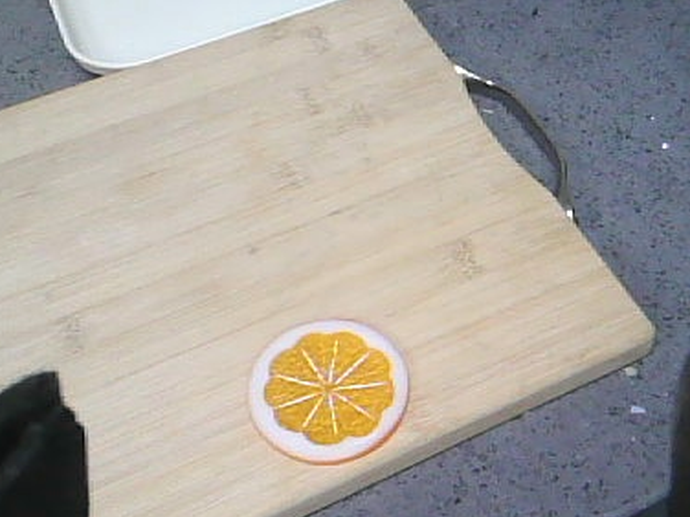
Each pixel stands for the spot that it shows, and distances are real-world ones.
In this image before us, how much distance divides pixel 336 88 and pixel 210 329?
138 millimetres

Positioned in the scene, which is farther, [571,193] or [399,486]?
[571,193]

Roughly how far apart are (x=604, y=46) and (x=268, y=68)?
16.8 cm

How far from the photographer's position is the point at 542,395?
328 mm

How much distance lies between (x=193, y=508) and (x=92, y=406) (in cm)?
5.8

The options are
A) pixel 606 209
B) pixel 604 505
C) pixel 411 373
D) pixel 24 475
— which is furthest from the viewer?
pixel 606 209

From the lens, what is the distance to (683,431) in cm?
10.1

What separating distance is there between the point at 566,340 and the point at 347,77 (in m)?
0.172

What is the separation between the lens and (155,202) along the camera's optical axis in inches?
15.49

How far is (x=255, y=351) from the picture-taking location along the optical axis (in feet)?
1.128

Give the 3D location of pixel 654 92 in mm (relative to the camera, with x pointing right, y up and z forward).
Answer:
(148, 80, 423)

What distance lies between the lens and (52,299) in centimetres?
36.8

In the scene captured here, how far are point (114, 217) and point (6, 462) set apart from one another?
1.023 feet

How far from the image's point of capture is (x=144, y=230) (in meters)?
0.385

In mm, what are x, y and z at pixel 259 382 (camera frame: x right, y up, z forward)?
(-31, -45, 333)

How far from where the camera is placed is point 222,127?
0.417m

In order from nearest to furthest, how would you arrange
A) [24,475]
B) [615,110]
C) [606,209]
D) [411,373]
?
[24,475], [411,373], [606,209], [615,110]

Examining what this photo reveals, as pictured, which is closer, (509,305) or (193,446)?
(193,446)

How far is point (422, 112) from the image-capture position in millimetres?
411

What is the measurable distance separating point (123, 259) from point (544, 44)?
0.763ft

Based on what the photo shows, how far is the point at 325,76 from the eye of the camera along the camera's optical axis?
0.431m

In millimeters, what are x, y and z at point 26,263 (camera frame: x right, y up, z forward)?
(-130, -2, 380)

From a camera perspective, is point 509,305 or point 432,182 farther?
point 432,182
